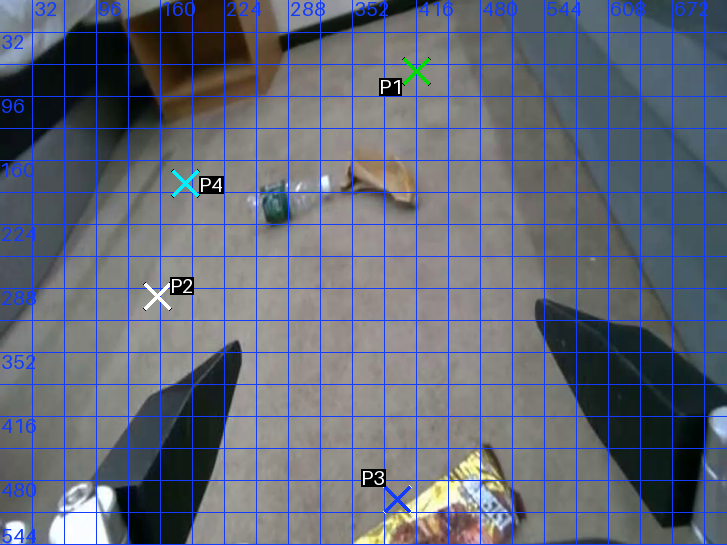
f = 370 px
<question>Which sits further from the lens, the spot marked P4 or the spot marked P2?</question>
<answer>The spot marked P4</answer>
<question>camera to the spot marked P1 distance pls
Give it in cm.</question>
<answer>Roughly 107.7 centimeters</answer>
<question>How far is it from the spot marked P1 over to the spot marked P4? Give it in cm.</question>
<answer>Roughly 69.4 centimeters</answer>
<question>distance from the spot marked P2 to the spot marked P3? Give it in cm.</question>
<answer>Roughly 58.1 centimeters</answer>
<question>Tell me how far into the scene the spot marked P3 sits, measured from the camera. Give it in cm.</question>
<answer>Roughly 41.7 centimeters</answer>
